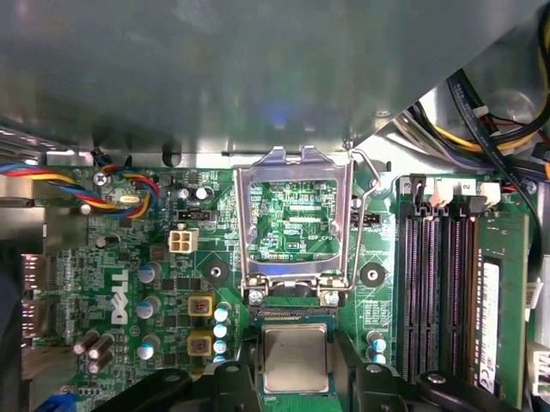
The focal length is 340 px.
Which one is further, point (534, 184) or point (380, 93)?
point (534, 184)

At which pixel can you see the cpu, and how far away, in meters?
(295, 360), 0.155 meters

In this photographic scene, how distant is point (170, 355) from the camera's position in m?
0.162

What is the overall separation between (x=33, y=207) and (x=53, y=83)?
7.6 centimetres

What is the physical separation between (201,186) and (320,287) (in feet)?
0.241

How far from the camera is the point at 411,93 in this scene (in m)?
0.078

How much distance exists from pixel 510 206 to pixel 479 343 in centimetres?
6.6

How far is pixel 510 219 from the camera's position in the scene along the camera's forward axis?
13.2cm

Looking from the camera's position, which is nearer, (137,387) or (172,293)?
(137,387)

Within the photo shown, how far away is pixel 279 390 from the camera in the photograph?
0.511 feet

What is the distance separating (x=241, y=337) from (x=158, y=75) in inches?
4.96

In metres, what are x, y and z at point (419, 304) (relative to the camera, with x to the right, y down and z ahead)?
(0.068, 0.044, 0.159)

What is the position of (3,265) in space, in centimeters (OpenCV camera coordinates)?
(-8.4, 1.7, 10.3)

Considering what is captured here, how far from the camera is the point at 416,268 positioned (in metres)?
0.160

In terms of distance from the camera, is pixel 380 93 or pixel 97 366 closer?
pixel 380 93

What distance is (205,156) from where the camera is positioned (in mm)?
170

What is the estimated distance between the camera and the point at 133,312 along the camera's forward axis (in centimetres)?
16.2

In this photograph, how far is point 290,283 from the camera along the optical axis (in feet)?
0.514
